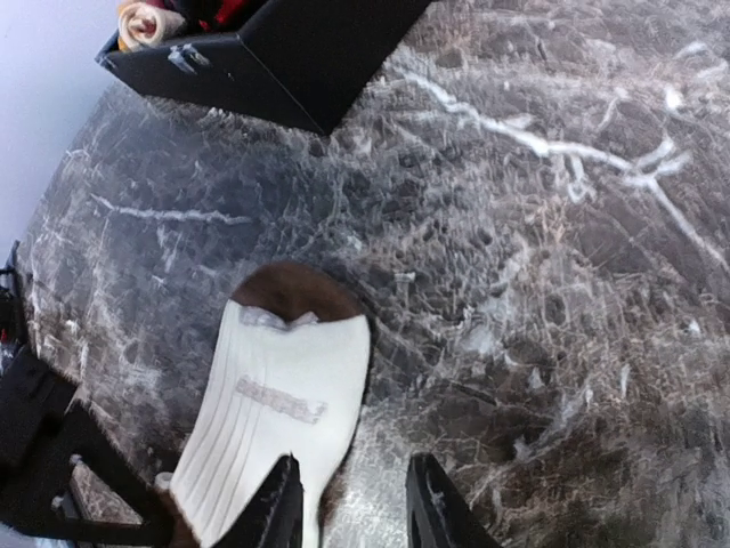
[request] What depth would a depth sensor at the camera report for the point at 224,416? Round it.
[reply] It's roughly 0.17 m from the lens.
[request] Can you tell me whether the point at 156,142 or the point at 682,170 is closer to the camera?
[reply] The point at 682,170 is closest.
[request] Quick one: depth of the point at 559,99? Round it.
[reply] 0.15 m, roughly.
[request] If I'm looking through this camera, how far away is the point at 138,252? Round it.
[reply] It's about 0.26 m away.
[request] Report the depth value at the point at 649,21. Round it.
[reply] Roughly 0.13 m from the viewpoint.
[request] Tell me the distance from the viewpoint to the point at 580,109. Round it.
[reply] I'd say 0.14 m.
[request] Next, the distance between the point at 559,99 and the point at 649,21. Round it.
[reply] Straight line: 0.08 m.
